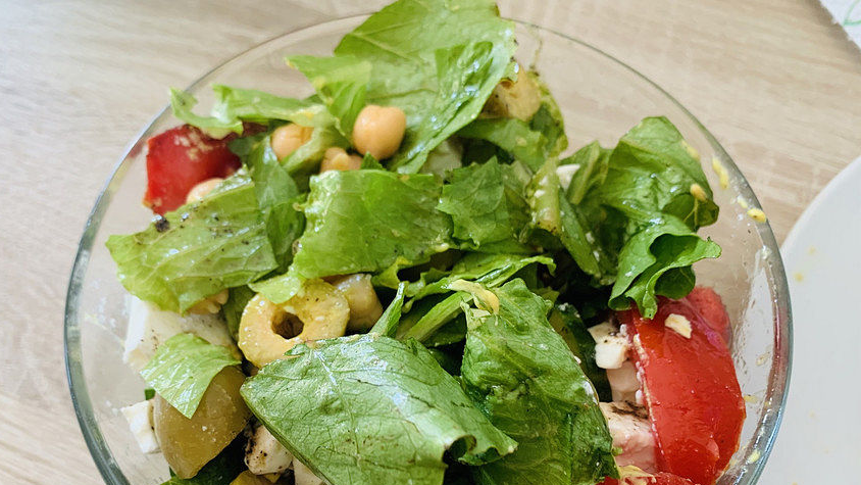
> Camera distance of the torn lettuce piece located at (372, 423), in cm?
22.6 centimeters
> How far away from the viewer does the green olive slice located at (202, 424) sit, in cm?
25.4 centimeters
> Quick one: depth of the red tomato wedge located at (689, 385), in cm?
25.3 centimeters
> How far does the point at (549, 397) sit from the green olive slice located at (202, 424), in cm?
8.0 centimeters
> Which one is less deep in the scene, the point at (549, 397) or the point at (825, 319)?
the point at (549, 397)
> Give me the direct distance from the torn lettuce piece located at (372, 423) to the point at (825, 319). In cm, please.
14.6 centimeters
